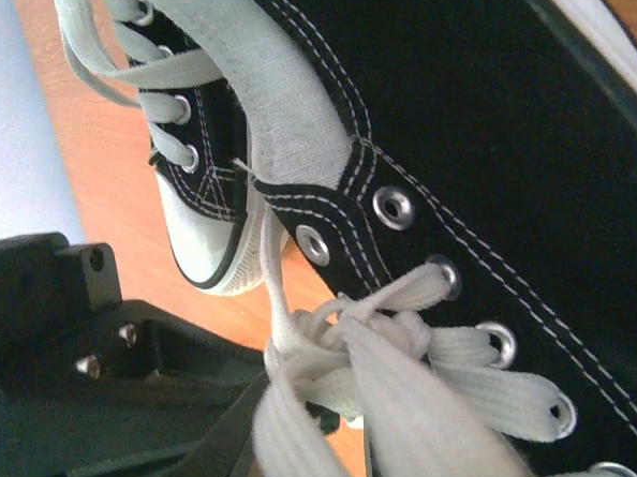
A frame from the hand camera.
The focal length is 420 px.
does the surface at [530, 50] sit closer to the lens than the bunched knot at [347, 333] does
A: Yes B: No
Answer: A: Yes
Estimate the camera's range to the surface at [556, 177].
A: 2.7 inches B: 1.7 inches
Answer: A: 2.7 inches
Let me know the depth of the surface at [2, 467].
A: 6.5 inches B: 3.4 inches
Answer: B: 3.4 inches
Can you tell if the surface at [384, 119] is more than 2 inches away from the camera?
A: Yes B: No
Answer: A: Yes
distance camera the surface at [384, 264]
A: 3.7 inches B: 9.3 inches C: 5.9 inches
Answer: A: 3.7 inches
